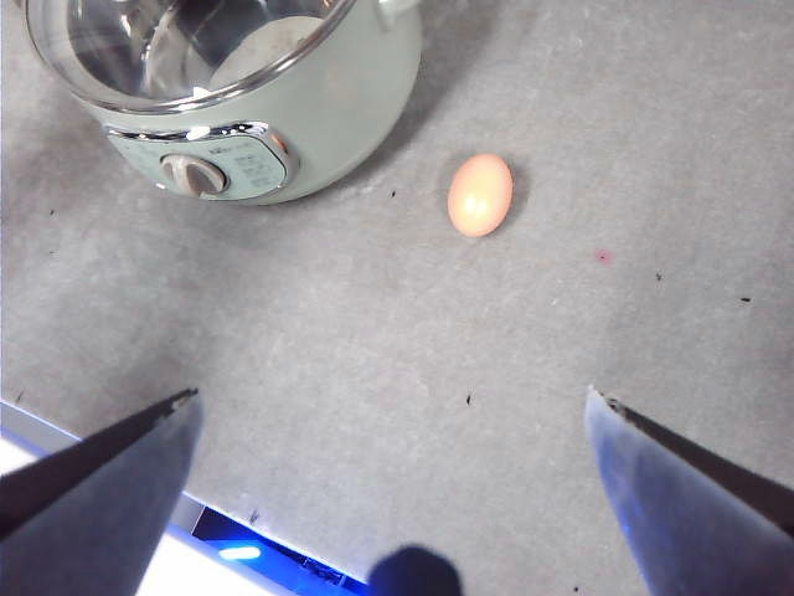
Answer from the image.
If you scatter-plot the objects' pixel coordinates on matplotlib's default y-up axes without inverting them, which of the lid or the egg @ column 480, row 191 is plotted lower?
A. the egg B. the lid
B. the lid
Splitting the image down the middle and listing items per half, on which half's list, left or right, does the lid appear?
A. right B. left
B. left
Does the lid appear somewhere other than right of the photo's centre?
A. yes B. no
A. yes
With a gradient filter shading the upper part of the frame, which of the lid or the egg @ column 480, row 191 receives heavier shading?
A. the egg B. the lid
B. the lid
